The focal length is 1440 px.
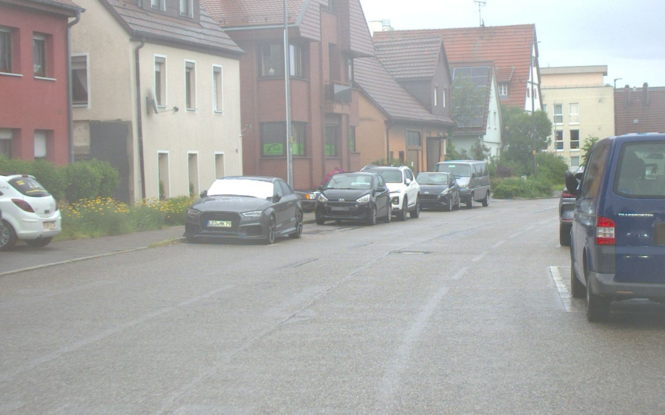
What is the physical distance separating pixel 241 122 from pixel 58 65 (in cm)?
1261

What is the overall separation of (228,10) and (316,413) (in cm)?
4769

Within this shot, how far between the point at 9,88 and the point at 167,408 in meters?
24.7

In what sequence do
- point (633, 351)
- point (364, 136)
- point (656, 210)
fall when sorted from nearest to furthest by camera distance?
point (633, 351) < point (656, 210) < point (364, 136)

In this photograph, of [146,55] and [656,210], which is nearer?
[656,210]

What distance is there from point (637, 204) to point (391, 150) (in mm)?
54265

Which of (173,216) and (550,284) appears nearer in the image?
(550,284)

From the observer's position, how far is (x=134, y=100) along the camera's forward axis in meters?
40.2

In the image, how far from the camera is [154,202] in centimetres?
3476

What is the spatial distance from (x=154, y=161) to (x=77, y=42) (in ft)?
17.5

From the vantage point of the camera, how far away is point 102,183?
3415cm

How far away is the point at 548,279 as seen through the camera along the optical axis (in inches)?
839

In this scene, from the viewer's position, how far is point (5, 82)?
3287 cm

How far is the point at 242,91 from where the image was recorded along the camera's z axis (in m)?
47.9

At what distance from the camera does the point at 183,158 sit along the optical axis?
141 ft

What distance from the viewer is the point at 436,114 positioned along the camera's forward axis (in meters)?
76.2

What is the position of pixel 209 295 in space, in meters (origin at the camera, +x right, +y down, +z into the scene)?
(-1.56, 1.12, 18.38)

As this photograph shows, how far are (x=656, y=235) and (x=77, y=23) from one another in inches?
976

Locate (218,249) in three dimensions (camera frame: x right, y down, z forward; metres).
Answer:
(-2.26, 0.83, 28.60)

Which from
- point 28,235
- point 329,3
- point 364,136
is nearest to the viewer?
point 28,235

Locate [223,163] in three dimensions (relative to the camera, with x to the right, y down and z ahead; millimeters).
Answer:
(-3486, -1387, 45995)

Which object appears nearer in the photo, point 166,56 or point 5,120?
point 5,120

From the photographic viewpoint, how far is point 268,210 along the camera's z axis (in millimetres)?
29658
